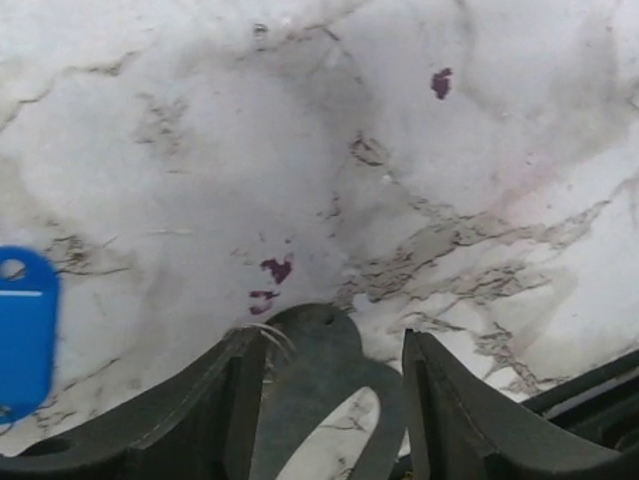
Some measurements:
the point at (353, 47) depth from viewpoint (m) ... 0.164
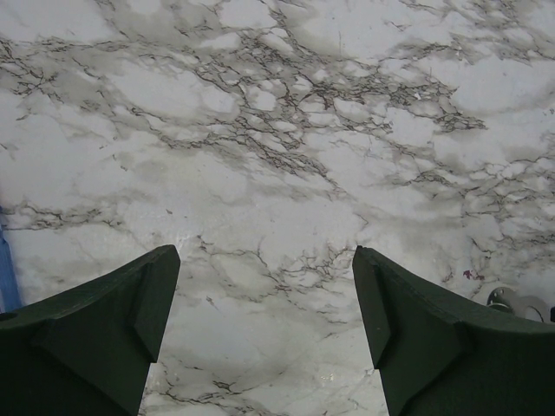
the point at (499, 34) depth from viewpoint (m) ... 0.419
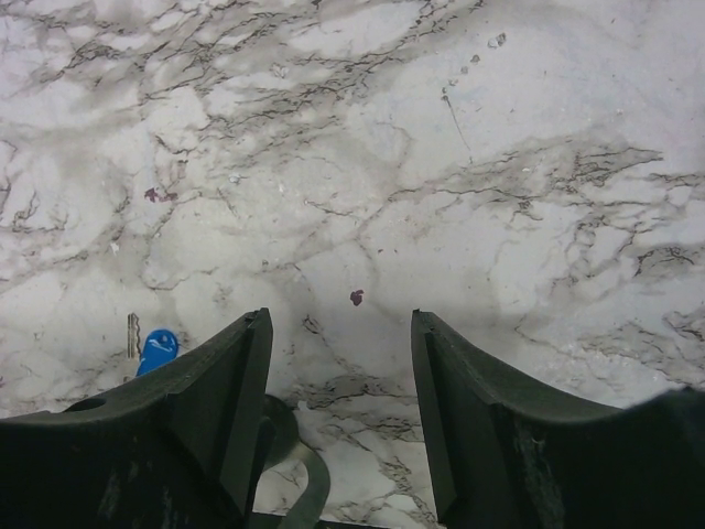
the point at (671, 314) depth from viewpoint (m) ... 0.213
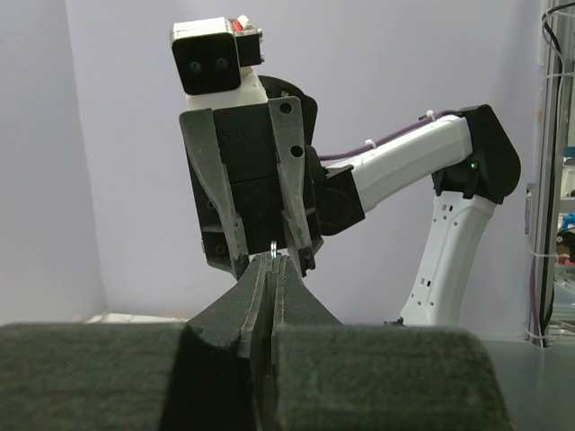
the point at (83, 49) depth from viewpoint (m) ... 0.832
